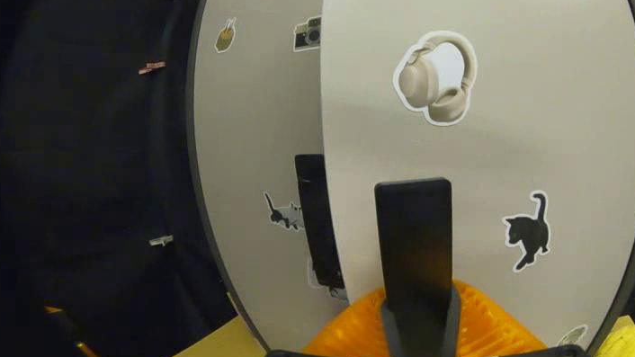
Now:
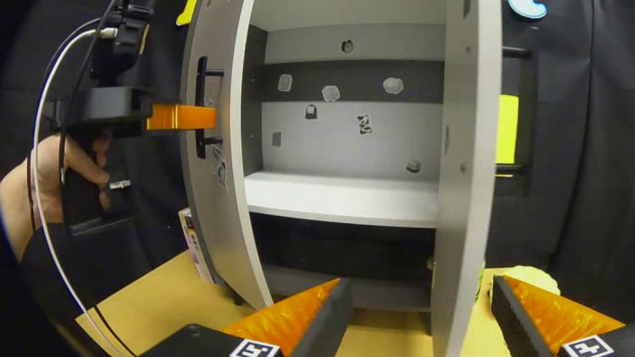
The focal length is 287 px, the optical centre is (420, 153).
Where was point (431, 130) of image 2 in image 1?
hidden
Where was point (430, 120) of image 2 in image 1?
hidden
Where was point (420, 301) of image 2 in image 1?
out of view
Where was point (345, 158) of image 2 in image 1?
hidden
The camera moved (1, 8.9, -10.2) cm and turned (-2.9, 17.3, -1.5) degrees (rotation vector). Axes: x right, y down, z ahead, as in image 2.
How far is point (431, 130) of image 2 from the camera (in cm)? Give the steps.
In image 1: hidden, so can't triangulate
Depth ≈ 70.8 cm
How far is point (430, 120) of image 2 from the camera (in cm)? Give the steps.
In image 1: hidden, so can't triangulate
Depth ≈ 70.3 cm
